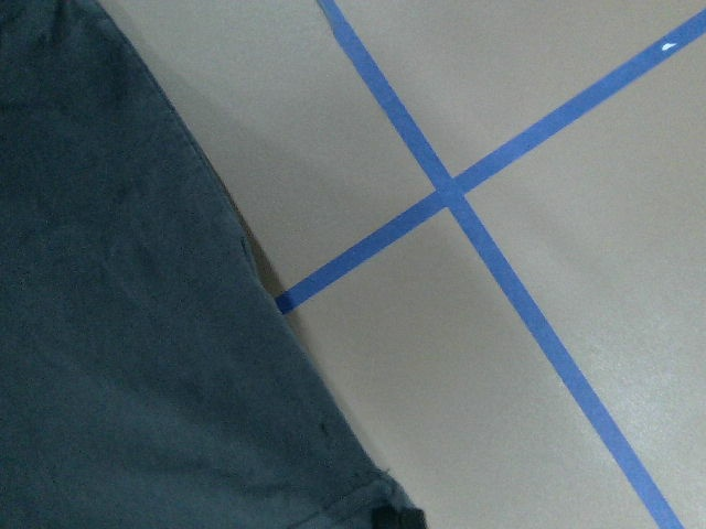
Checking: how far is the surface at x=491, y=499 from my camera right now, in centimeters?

26.3

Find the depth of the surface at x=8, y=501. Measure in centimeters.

25.8

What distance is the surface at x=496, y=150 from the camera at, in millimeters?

261

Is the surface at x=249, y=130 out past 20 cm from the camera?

yep

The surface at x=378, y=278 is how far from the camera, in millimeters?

267

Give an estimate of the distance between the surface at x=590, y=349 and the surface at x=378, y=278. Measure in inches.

4.4

